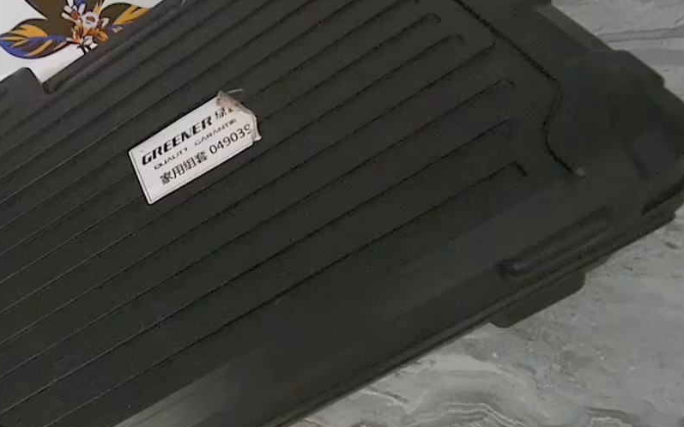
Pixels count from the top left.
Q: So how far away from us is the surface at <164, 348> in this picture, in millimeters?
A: about 245 mm
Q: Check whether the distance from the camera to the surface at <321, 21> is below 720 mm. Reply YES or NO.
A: YES
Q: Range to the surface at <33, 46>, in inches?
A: about 17.8 in
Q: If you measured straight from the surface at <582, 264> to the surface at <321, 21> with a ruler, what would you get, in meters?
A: about 0.163 m
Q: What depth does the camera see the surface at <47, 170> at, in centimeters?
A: about 30.8 cm
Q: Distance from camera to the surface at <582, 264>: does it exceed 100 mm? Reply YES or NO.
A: YES
